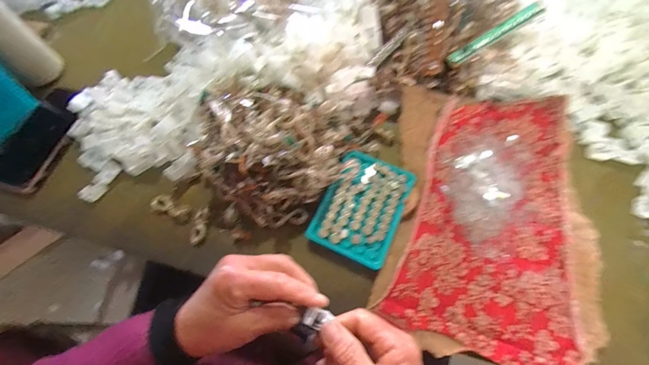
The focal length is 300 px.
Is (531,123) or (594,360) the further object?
(531,123)

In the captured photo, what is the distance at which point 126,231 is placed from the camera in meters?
0.392

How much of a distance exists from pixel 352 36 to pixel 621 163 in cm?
40.0

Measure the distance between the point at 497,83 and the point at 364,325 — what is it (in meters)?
0.393

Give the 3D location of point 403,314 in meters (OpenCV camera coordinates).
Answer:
(0.087, 0.145, 0.327)

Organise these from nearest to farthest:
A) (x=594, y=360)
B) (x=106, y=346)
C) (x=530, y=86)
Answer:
1. (x=106, y=346)
2. (x=594, y=360)
3. (x=530, y=86)

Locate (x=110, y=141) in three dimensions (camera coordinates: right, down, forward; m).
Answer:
(-0.290, -0.055, 0.404)

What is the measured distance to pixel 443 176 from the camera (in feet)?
1.290

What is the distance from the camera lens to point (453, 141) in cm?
41.2

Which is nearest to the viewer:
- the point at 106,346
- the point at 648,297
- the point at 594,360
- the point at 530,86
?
the point at 106,346

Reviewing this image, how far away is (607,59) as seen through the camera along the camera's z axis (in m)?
0.412

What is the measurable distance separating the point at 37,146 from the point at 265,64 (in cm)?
36.7

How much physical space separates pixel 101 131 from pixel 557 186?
607 mm

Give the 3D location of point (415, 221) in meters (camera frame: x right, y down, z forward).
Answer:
(0.112, 0.047, 0.364)

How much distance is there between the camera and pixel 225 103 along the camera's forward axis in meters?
0.359

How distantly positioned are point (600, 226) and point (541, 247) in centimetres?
9.8

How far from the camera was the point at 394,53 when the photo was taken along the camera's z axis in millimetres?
411

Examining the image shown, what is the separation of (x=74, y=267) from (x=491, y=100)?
1.302 meters

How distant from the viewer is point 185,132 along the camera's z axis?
16.20 inches

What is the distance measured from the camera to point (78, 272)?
1023mm

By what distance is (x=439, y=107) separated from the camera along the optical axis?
0.411 meters

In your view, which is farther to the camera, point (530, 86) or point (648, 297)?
point (530, 86)
